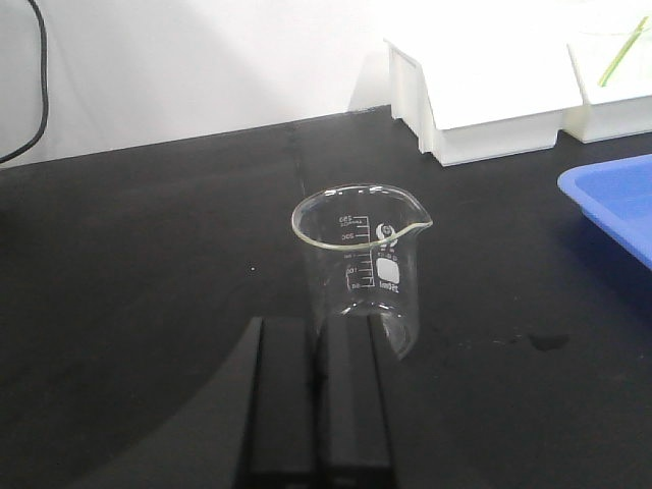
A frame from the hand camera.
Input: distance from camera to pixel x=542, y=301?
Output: 35.5 cm
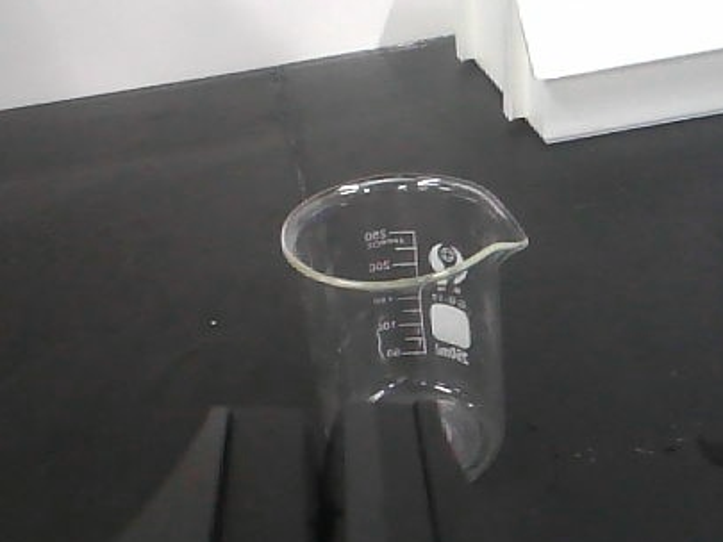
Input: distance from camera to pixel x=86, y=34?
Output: 73.5 cm
